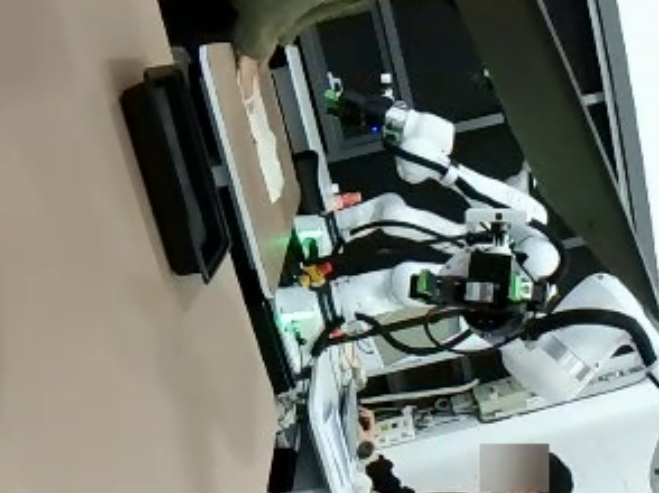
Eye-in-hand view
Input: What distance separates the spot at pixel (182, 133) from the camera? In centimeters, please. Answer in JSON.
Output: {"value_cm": 77.4}
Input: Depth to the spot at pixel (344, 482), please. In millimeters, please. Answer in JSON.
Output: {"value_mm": 2097}
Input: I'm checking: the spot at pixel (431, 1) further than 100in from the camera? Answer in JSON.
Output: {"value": true}
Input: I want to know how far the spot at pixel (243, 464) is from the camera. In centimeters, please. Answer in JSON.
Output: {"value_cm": 74.8}
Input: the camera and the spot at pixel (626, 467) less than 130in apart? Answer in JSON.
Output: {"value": false}
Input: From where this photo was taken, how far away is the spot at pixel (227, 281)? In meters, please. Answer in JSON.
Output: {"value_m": 0.889}
